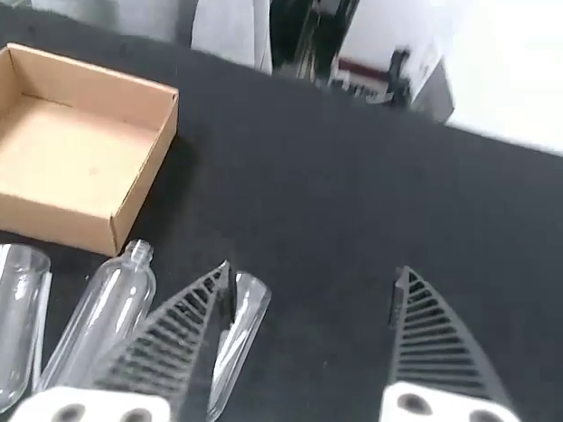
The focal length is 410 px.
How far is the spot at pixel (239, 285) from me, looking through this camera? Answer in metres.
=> Maybe 0.307 m.
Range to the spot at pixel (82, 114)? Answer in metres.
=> Estimated at 0.376 m.
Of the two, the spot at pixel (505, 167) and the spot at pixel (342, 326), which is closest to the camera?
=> The nearer one is the spot at pixel (342, 326).
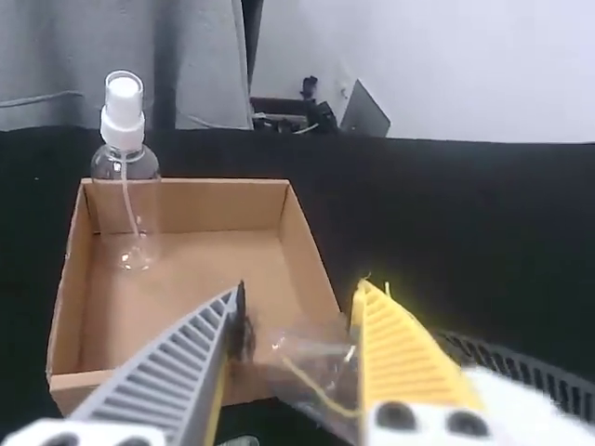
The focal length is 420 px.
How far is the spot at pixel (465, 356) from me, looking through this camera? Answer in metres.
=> Maybe 0.141 m.
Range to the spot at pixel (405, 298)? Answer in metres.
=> Estimated at 0.345 m.
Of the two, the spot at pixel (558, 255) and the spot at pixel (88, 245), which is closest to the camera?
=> The nearer one is the spot at pixel (88, 245).
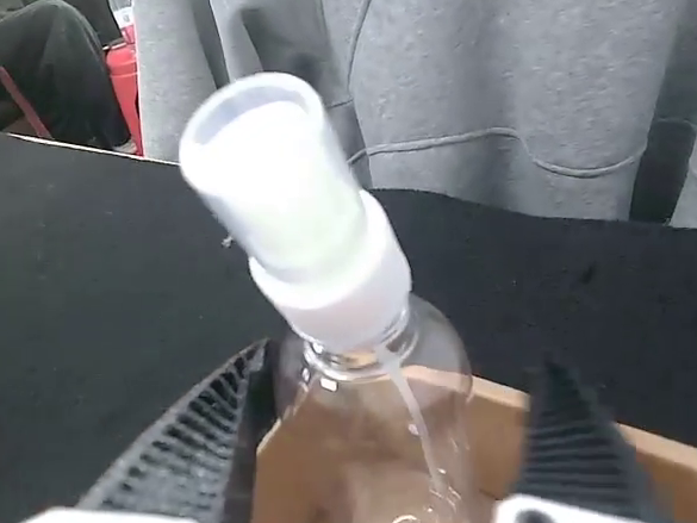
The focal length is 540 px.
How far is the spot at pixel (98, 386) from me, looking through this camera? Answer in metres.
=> Maybe 0.242 m.
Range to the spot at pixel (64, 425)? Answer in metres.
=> Estimated at 0.231 m.
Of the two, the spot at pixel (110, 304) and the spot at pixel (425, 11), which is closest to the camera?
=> The nearer one is the spot at pixel (110, 304).
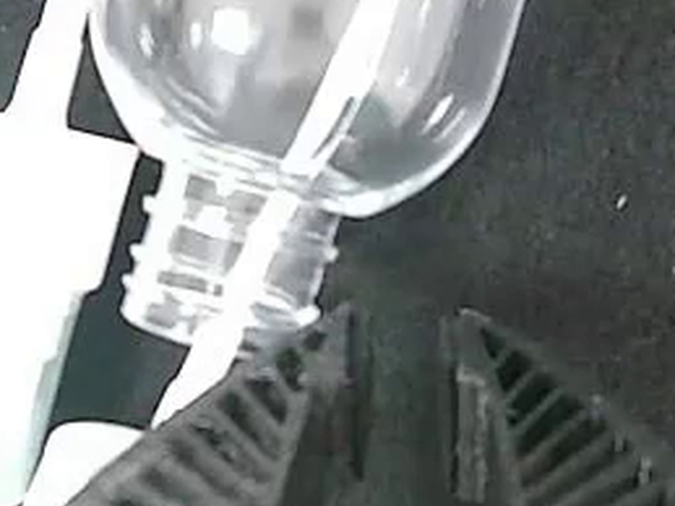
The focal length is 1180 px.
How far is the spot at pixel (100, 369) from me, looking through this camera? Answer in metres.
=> Maybe 0.142 m.
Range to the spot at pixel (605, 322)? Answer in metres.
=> Estimated at 0.133 m.
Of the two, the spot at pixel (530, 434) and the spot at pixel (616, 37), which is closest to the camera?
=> The nearer one is the spot at pixel (530, 434).
